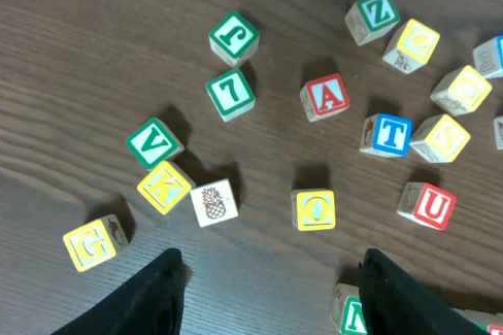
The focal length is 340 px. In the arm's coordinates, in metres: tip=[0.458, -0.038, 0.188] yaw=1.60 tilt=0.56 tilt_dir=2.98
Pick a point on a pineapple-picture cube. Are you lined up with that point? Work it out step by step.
Pineapple-picture cube: at (212, 199)
Spot straight below the gripper: (241, 210)
Gap right in the image ≈ -0.023 m
Gap up in the image ≈ 0.012 m
Image right, in the arm's axes = (cos(yaw), sin(yaw)) = (cos(1.60), sin(1.60)) = (-0.029, 1.000)
Image up, in the arm's axes = (-sin(yaw), cos(yaw)) = (-1.000, -0.029)
Move = gap right × image right + gap up × image up = -0.023 × (-0.029, 1.000) + 0.012 × (-1.000, -0.029) = (-0.011, -0.023) m
Target = tip + move = (0.458, -0.038) + (-0.011, -0.023) = (0.447, -0.061) m
Length of the move = √((-0.011)² + (-0.023)²) = 0.025 m
Lined up (within 0.02 m)? 0.025 ≥ 0.02, so no
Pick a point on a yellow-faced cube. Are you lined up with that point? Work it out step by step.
Yellow-faced cube: at (165, 187)
Spot straight below the gripper: (241, 210)
Gap right in the image ≈ -0.058 m
Gap up in the image ≈ 0.021 m
Image right, in the arm's axes = (cos(yaw), sin(yaw)) = (cos(1.60), sin(1.60)) = (-0.029, 1.000)
Image up, in the arm's axes = (-sin(yaw), cos(yaw)) = (-1.000, -0.029)
Move = gap right × image right + gap up × image up = -0.058 × (-0.029, 1.000) + 0.021 × (-1.000, -0.029) = (-0.019, -0.059) m
Target = tip + move = (0.458, -0.038) + (-0.019, -0.059) = (0.439, -0.097) m
Length of the move = √((-0.019)² + (-0.059)²) = 0.062 m
Lined up (within 0.02 m)? 0.062 ≥ 0.02, so no
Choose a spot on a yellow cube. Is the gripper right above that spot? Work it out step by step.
Yellow cube: at (439, 139)
Spot straight below the gripper: (241, 210)
Gap right in the image ≈ 0.161 m
Gap up in the image ≈ 0.060 m
Image right, in the arm's axes = (cos(yaw), sin(yaw)) = (cos(1.60), sin(1.60)) = (-0.029, 1.000)
Image up, in the arm's axes = (-sin(yaw), cos(yaw)) = (-1.000, -0.029)
Move = gap right × image right + gap up × image up = 0.161 × (-0.029, 1.000) + 0.060 × (-1.000, -0.029) = (-0.065, 0.159) m
Target = tip + move = (0.458, -0.038) + (-0.065, 0.159) = (0.393, 0.121) m
Length of the move = √((-0.065)² + 0.159²) = 0.172 m
Lined up (within 0.02 m)? 0.172 ≥ 0.02, so no
